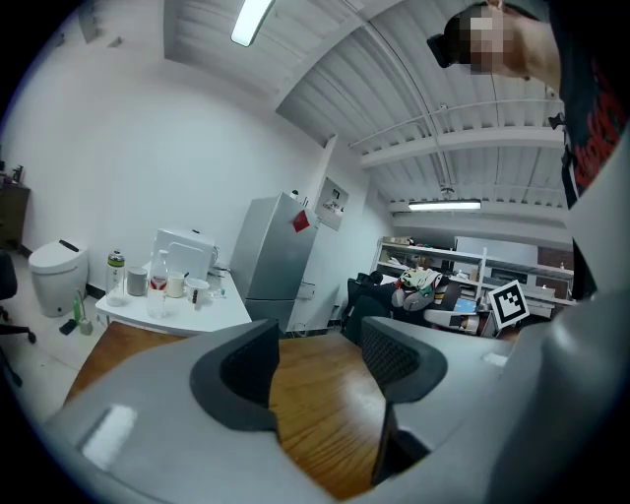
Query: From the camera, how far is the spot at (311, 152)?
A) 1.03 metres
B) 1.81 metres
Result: B
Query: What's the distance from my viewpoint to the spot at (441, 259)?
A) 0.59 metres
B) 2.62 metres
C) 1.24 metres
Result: B
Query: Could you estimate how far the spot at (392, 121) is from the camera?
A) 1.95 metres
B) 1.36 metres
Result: B
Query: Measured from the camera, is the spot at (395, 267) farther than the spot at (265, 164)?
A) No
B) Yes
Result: B
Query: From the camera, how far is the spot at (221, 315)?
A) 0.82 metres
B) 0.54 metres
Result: B
